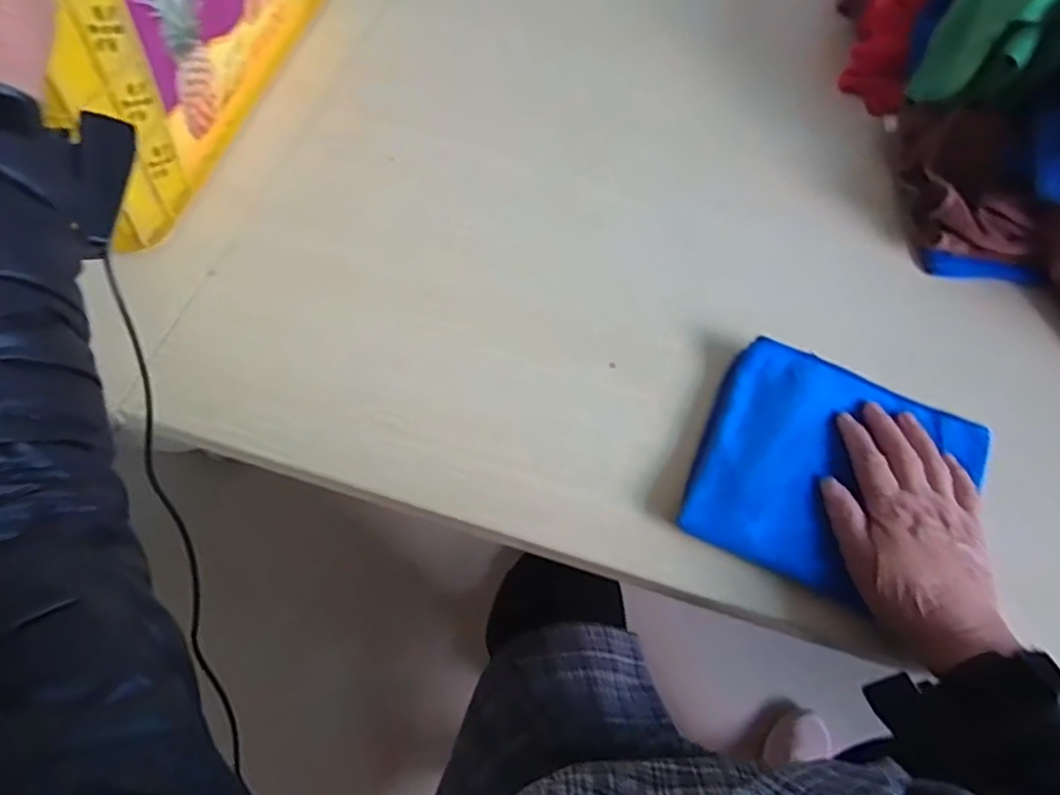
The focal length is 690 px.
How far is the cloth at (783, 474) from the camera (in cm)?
48.0
